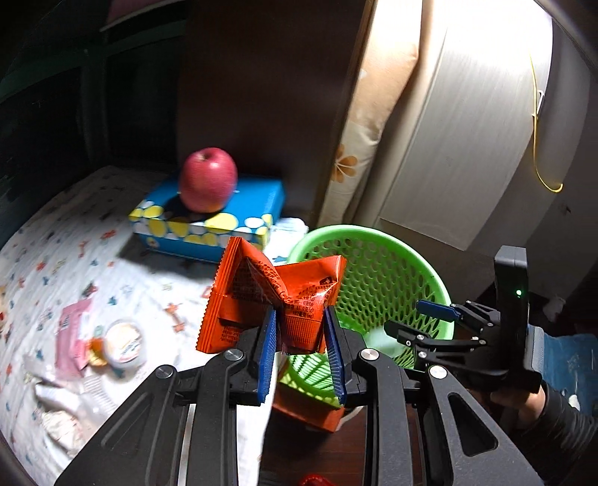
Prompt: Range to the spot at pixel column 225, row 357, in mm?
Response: 76mm.

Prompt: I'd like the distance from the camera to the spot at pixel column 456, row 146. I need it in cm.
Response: 45.7cm.

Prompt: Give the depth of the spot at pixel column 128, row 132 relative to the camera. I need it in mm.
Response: 490mm.

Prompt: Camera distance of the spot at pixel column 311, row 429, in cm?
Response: 43.4cm.

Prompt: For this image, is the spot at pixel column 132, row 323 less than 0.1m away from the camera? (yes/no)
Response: No.

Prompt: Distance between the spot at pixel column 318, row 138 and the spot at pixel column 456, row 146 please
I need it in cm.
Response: 41.8cm.

